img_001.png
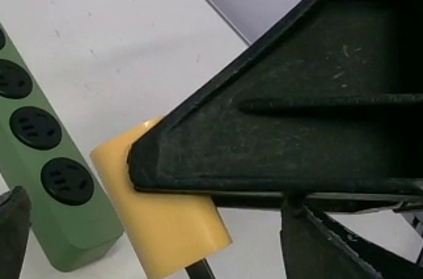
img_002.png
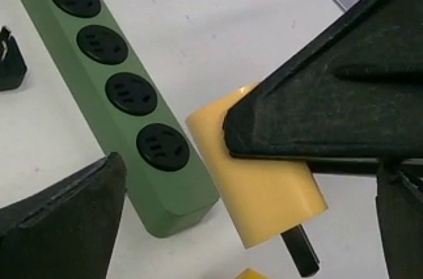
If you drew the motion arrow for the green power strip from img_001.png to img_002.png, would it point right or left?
Right.
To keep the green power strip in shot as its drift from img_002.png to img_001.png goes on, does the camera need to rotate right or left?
Left.
